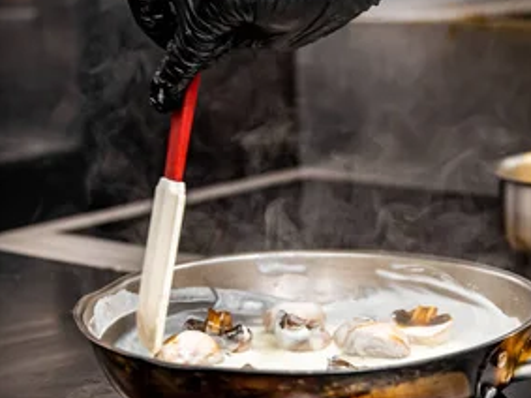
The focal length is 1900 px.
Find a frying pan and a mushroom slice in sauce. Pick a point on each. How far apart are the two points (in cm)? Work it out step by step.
Frying pan: pixel (361, 387), depth ~ 103.0 cm
Mushroom slice in sauce: pixel (372, 340), depth ~ 113.2 cm
Offset in the image plane ~ 2.0 cm
Depth offset = 113.2 - 103.0 = 10.2 cm
Distance = sqrt(offset in the image plane**2 + depth offset**2) = sqrt(2.0**2 + 10.2**2) = 10.4 cm
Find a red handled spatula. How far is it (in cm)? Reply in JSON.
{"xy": [166, 229], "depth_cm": 114.5}
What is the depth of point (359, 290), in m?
1.286
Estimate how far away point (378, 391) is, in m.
1.036
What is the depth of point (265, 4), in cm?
116.7
